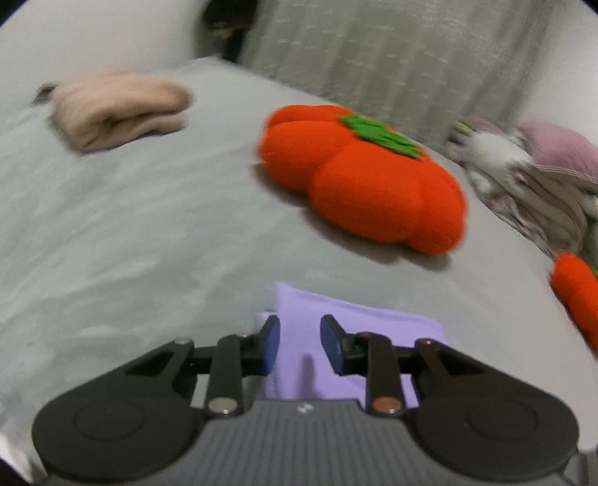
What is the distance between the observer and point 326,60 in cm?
177.6

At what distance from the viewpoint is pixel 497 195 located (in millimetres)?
803

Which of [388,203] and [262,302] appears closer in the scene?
[262,302]

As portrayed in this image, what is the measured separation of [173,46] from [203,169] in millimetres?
2025

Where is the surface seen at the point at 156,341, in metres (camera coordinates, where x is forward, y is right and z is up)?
(0.168, -0.104, -0.059)

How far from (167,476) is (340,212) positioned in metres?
0.305

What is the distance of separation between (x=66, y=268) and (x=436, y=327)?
14.24 inches

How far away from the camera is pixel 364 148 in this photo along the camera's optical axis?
0.349 m

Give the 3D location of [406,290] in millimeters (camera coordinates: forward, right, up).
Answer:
(312, 119, -39)

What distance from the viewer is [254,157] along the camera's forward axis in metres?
0.424

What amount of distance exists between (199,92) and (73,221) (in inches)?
24.51

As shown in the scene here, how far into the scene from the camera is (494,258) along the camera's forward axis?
0.501 m

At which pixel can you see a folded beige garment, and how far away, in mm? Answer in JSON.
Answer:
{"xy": [120, 112], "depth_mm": 307}

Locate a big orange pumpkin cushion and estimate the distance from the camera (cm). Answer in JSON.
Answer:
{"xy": [359, 176], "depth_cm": 30.9}

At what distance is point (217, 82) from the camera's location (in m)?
0.789

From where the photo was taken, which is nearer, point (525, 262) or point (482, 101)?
point (525, 262)

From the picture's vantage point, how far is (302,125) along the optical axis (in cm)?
35.8

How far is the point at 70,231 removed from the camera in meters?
0.197

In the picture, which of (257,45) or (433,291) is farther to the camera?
(257,45)
